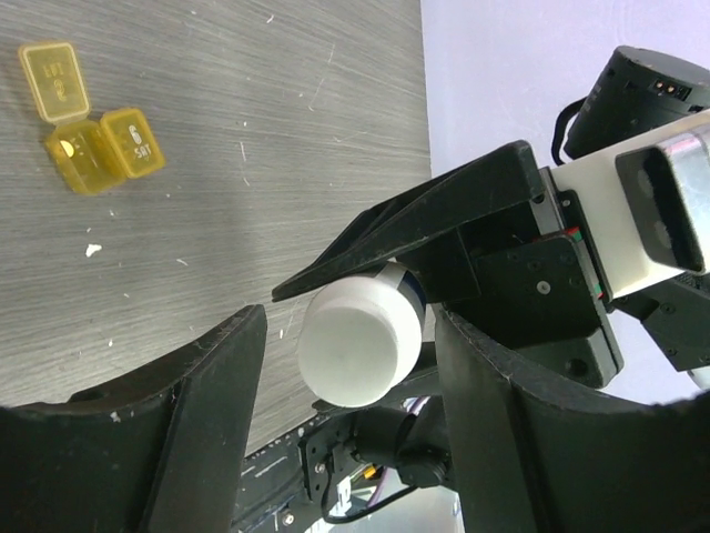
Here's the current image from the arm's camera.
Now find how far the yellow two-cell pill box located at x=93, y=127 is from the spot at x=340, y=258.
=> 18.7 centimeters
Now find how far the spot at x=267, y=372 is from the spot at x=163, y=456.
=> 33.7 centimeters
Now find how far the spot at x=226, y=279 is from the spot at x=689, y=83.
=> 32.0 centimeters
